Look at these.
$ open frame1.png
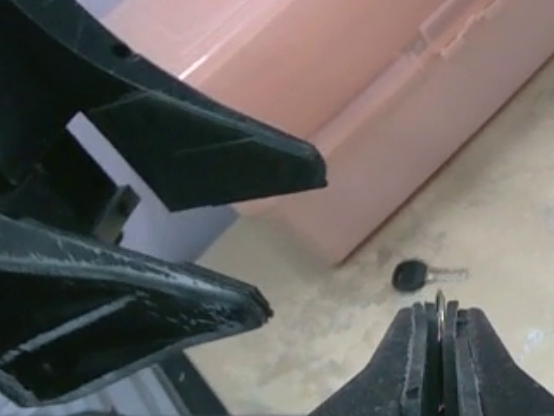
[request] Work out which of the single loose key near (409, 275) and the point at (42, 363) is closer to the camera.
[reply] the point at (42, 363)
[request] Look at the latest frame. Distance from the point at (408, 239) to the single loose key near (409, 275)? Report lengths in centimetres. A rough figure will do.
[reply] about 4 centimeters
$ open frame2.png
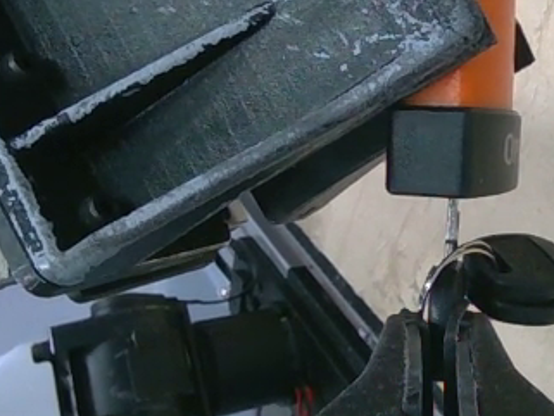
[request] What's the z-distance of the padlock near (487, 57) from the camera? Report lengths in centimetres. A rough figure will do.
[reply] about 13 centimeters
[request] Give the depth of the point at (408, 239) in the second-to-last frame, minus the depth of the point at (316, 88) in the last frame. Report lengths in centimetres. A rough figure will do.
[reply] 46 centimeters
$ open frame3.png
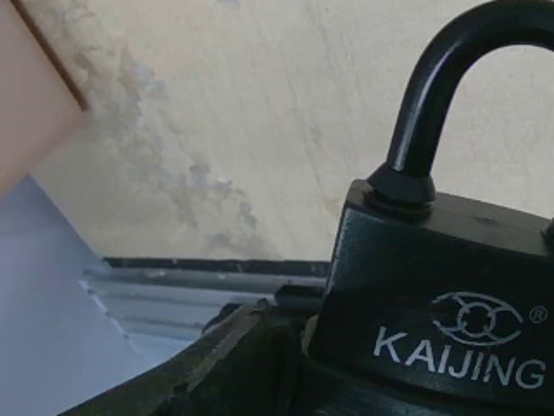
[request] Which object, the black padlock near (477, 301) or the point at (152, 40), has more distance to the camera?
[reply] the point at (152, 40)
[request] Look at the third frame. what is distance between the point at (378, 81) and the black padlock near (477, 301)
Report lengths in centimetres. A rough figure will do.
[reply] about 24 centimeters
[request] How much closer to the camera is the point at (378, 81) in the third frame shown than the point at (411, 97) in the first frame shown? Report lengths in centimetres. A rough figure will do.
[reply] 19 centimeters
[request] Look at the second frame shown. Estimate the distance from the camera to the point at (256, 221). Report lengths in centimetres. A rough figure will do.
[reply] about 57 centimeters
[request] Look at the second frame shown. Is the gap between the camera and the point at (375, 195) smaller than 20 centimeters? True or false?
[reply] false
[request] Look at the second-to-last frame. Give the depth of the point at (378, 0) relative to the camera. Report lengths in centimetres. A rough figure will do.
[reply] about 12 centimeters
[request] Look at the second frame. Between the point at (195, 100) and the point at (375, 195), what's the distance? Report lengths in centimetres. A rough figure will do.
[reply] about 30 centimeters
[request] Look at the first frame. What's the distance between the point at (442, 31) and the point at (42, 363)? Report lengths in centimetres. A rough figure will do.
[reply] about 38 centimeters
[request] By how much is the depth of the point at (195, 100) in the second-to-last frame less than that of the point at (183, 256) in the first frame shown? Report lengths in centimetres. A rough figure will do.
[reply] 64 centimeters
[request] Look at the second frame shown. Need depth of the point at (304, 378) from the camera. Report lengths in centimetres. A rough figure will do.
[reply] about 49 centimeters
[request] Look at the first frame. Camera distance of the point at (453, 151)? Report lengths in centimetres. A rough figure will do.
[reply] about 60 centimeters
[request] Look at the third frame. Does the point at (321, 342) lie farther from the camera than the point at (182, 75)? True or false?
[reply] false
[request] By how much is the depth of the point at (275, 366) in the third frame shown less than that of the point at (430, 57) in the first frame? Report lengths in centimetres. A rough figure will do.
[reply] 39 centimeters
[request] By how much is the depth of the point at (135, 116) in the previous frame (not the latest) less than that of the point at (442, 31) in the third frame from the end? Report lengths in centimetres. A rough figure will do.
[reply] 38 centimeters
